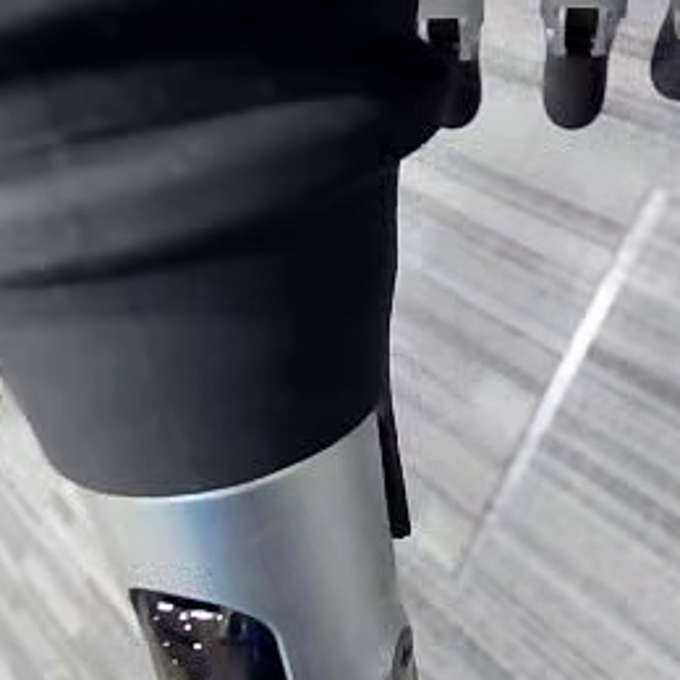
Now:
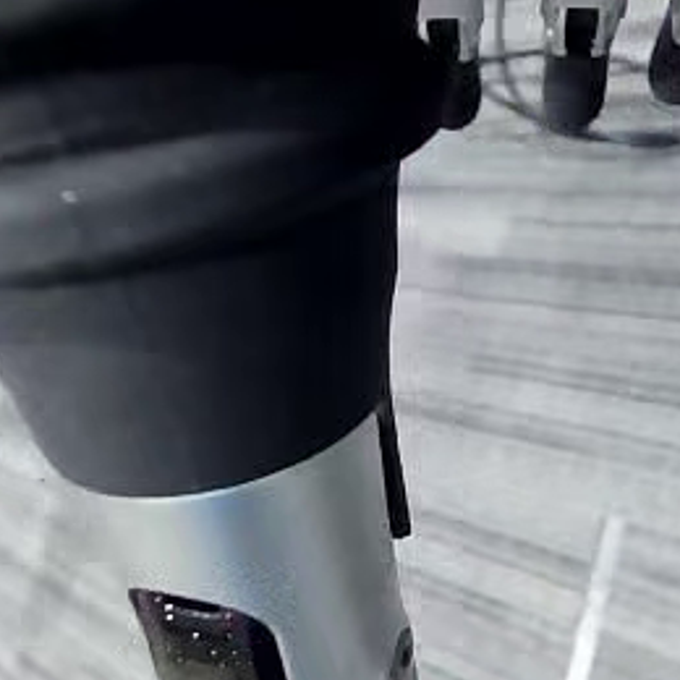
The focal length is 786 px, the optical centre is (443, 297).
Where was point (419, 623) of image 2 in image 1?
[455, 266]
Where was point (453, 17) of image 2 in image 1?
on the gripper
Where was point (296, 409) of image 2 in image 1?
on the gripper
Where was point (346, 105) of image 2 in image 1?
on the gripper
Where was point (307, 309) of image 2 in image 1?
on the gripper
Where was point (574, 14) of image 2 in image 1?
on the gripper
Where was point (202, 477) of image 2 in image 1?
on the gripper
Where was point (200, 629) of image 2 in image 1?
on the gripper
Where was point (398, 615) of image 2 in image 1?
on the gripper
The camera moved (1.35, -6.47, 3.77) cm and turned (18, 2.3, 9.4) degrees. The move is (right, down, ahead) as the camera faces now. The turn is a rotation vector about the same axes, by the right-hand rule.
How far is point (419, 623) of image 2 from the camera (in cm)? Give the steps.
Match in image 1: (455, 266)
Lens distortion: small
Without the rotation = (455, 266) rotated by (-18, -2.3, -9.4) degrees = (439, 518)
Disparity in y = 518 - 623 = -105 px
Pixels from centre = 518 - 297 = 221 px
Depth = (focal length * move down - pixels from centre * move ahead) / disparity = (786 * (-6.47) - 221 * 3.77) / (-105) = (-5085.42 - 833.17) / (-105) = -5918.59 / (-105) = 56.4 cm
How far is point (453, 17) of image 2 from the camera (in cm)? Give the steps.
Match in image 1: it moves with the camera, so can't triangulate
Depth: about 15.2 cm
